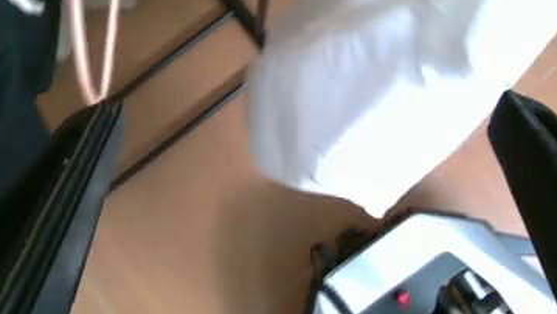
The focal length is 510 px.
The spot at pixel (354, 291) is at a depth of 1.00 m.
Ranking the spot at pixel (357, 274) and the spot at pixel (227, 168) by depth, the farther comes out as the spot at pixel (227, 168).
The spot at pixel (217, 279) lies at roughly 1.26 m from the camera.
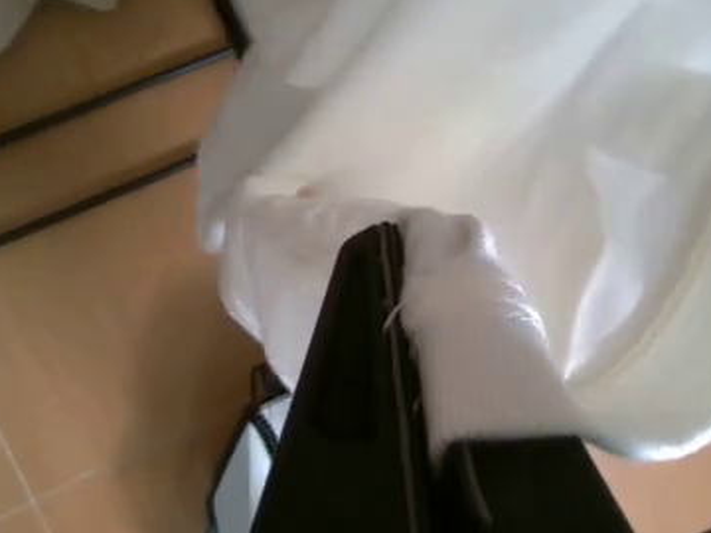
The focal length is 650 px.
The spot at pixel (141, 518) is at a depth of 1.22 m.
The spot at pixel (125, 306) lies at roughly 1.21 m from the camera.
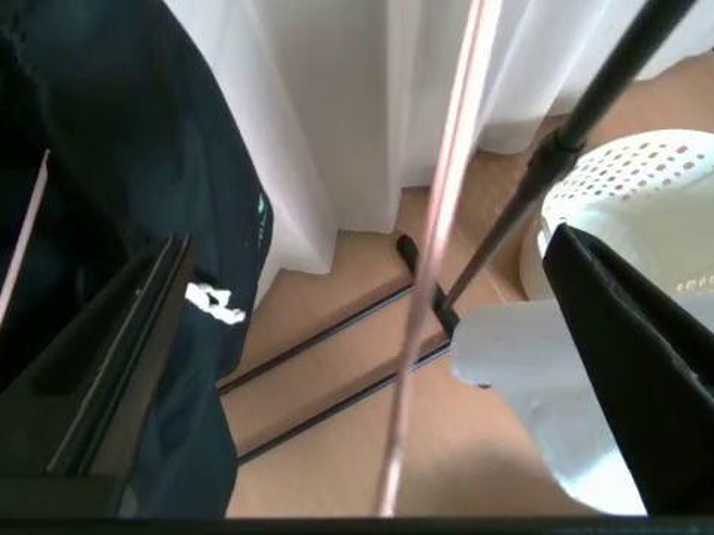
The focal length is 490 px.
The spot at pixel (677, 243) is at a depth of 1.07 m.
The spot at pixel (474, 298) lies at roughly 1.19 m from the camera.
